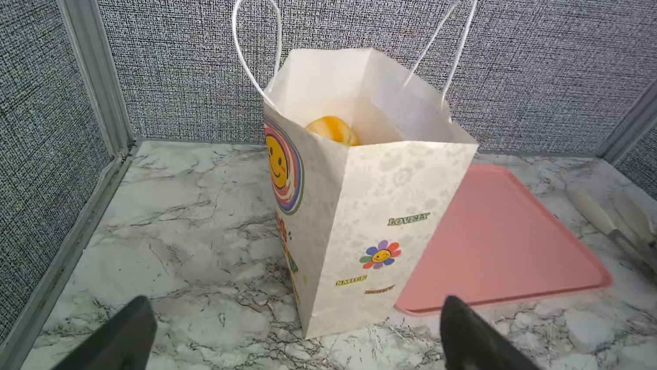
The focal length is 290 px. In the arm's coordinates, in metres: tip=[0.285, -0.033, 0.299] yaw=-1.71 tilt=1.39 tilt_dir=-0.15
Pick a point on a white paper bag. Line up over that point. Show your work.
White paper bag: pixel (383, 221)
Going straight down, the gripper lands: below the image
Error right in the image ≈ 0.093 m
Error up in the image ≈ 0.124 m
Image right, in the arm's axes = (cos(yaw), sin(yaw)) = (cos(-1.71), sin(-1.71)) = (-0.139, -0.990)
Image up, in the arm's axes = (-sin(yaw), cos(yaw)) = (0.990, -0.139)
Move = error right · image right + error up · image up = 0.093 · (-0.139, -0.990) + 0.124 · (0.990, -0.139) = (0.110, -0.109) m
New position = tip + move = (0.285, -0.033) + (0.110, -0.109) = (0.395, -0.142) m
Distance to move = √(0.110² + (-0.109)²) = 0.155 m
Lined up to begin with (within 0.02 m)? 0.155 ≥ 0.02, so no
